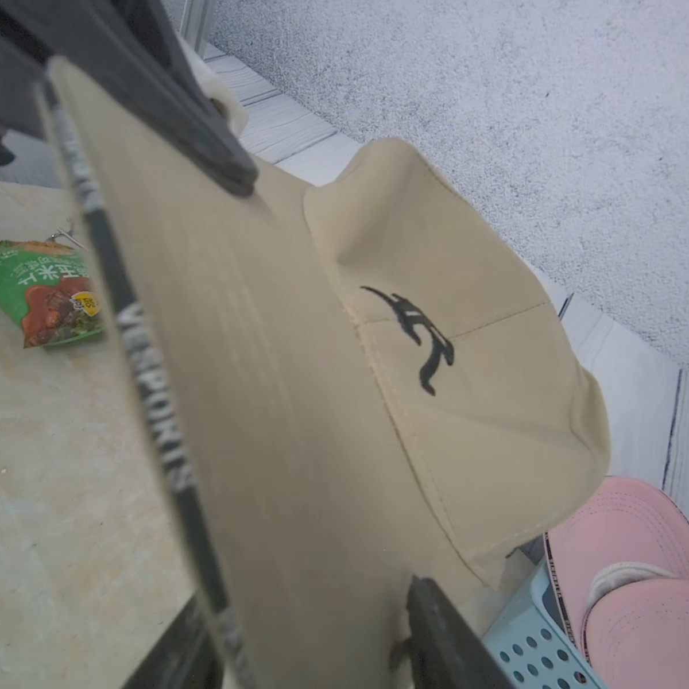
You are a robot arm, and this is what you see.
- the green snack packet at (39, 291) L/R: Left
- viewer distance to the green snack packet at (39, 291): 327 millimetres
